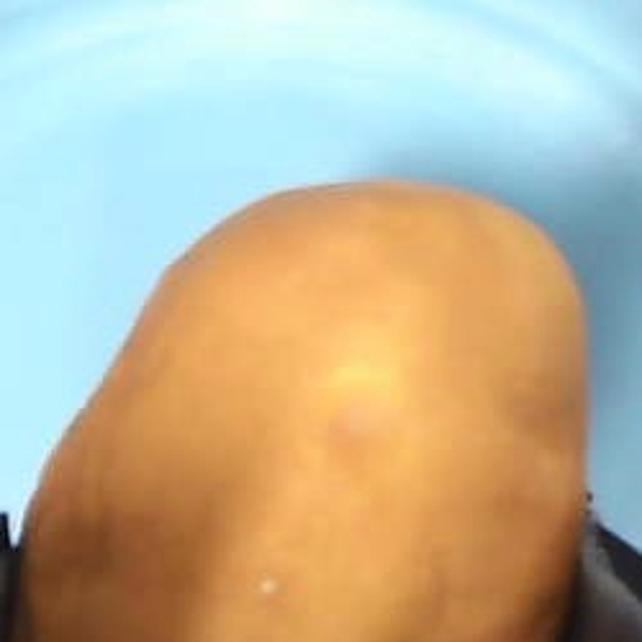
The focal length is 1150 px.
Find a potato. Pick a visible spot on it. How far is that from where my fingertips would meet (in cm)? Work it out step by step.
Where the fingertips would meet: at (286, 546), depth ≈ 13.4 cm
Potato: at (309, 507), depth ≈ 9.8 cm
Ahead = object depth − fingertip depth = 9.8 − 13.4 = -3.6 cm
Right of the fingertips ≈ 0.2 cm
Down from the fingertips ≈ -1.0 cm
Total distance = √(ahead² + right² + down²) = √((-3.6)² + 0.2² + (-1.0)²) = 3.7 cm
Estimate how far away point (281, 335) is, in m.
0.106
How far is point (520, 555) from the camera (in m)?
0.107
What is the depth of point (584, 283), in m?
0.167
